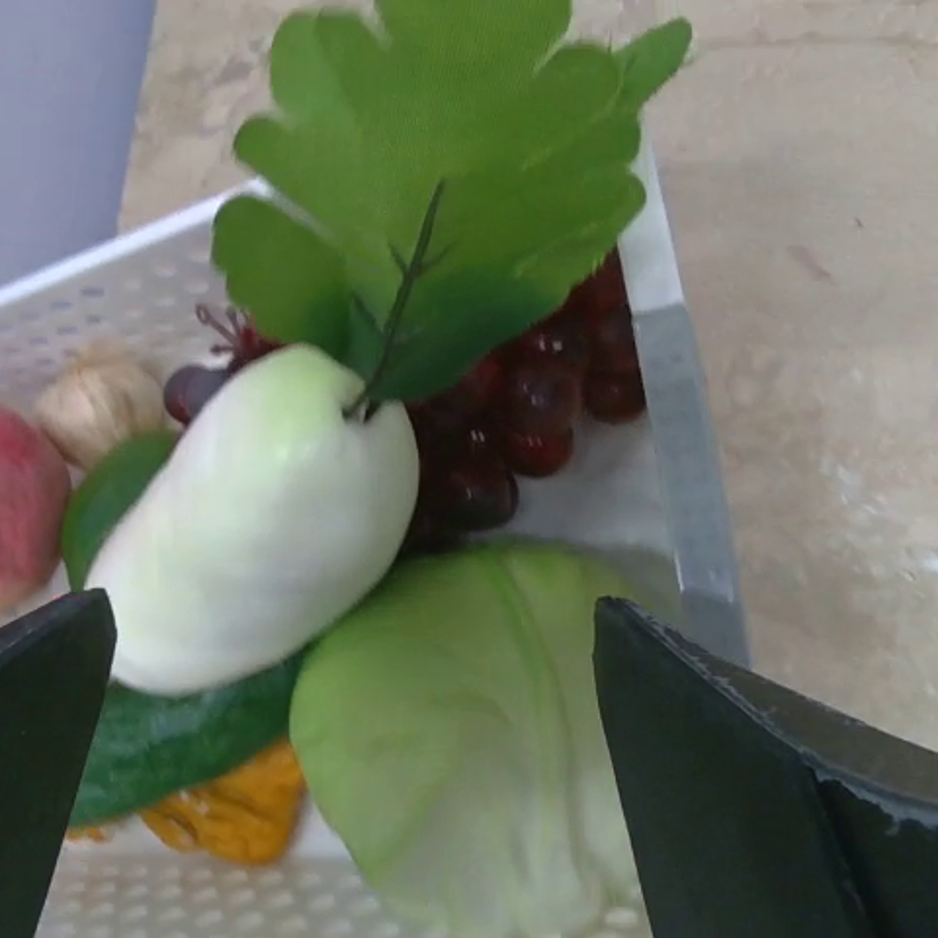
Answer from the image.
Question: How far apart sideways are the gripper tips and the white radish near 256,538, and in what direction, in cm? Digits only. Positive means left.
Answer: 2

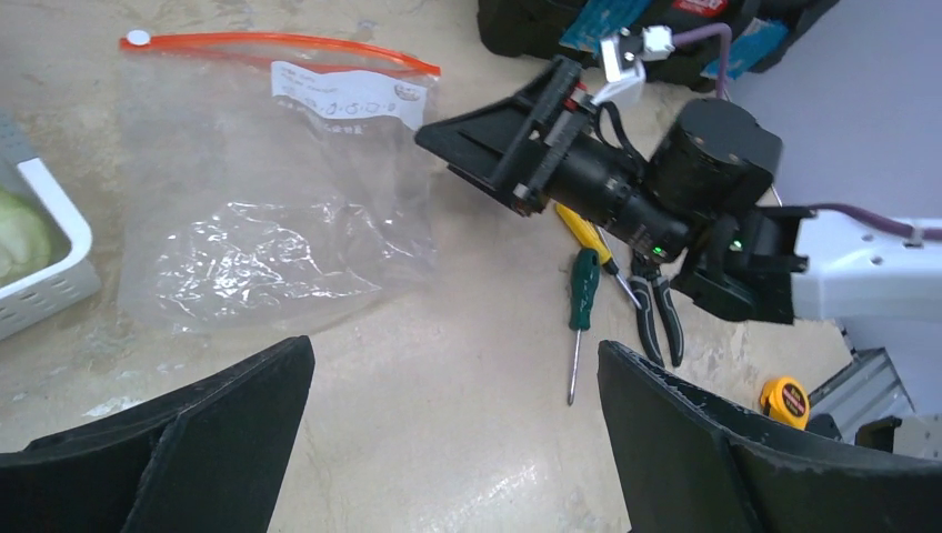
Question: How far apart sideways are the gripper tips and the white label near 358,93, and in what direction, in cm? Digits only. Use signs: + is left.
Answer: 9

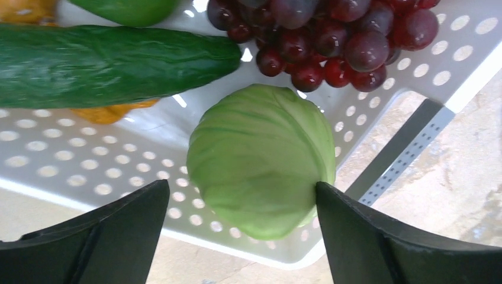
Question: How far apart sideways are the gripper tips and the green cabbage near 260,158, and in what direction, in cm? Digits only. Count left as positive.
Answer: -1

